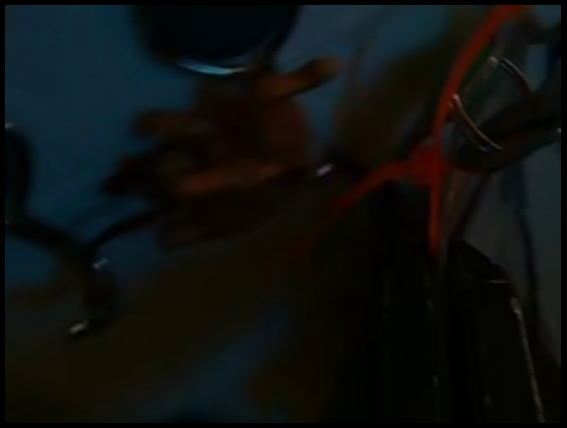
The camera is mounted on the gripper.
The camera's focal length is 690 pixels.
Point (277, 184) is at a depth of 4 inches.
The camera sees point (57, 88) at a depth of 3 inches.
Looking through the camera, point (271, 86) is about 4 inches away.
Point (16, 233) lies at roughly 4 inches from the camera.
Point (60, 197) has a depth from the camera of 4 inches.
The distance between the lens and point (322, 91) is 4 inches.
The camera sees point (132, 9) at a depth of 3 inches.
